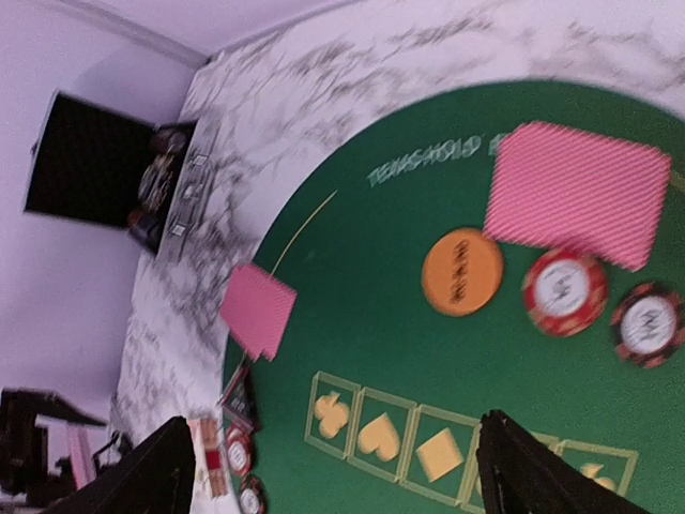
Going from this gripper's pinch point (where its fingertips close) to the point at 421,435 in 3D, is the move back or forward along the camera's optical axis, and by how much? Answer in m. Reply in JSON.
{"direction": "forward", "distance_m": 0.113}

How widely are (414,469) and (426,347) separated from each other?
81 mm

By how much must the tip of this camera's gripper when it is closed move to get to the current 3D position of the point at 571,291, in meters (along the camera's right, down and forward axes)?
(0.114, -0.033, 0.060)

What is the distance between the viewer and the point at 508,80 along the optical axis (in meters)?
0.206

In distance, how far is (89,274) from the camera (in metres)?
0.601

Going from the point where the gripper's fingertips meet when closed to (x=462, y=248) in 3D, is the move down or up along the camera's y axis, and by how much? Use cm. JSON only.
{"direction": "up", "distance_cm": 5.5}

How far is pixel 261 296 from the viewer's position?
0.337 m

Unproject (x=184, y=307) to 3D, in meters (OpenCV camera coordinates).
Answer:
(-0.196, 0.070, 0.454)

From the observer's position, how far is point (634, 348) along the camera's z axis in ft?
0.437

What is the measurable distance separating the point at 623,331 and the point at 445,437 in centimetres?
11.8

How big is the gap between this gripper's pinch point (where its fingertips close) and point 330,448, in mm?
184

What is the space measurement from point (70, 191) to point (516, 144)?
63.0 centimetres

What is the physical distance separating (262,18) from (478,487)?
1.948ft

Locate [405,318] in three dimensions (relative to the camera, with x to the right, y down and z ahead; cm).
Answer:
(4.6, 4.1, 23.2)

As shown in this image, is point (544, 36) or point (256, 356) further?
point (256, 356)

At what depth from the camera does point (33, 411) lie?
228mm

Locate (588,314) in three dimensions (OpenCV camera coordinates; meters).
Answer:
(0.122, 0.029, 0.147)

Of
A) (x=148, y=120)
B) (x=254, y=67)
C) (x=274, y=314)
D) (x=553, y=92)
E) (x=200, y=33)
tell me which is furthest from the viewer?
(x=148, y=120)

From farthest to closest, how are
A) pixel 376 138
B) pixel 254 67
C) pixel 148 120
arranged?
pixel 148 120
pixel 254 67
pixel 376 138

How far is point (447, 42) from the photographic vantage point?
0.807 ft

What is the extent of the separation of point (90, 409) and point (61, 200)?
0.460m

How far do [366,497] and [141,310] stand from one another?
50.6cm

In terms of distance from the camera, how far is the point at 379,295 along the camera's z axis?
0.249m

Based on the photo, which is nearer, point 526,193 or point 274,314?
point 526,193

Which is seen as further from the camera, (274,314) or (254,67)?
(254,67)

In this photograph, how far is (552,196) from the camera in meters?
0.179

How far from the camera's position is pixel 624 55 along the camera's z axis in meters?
0.153
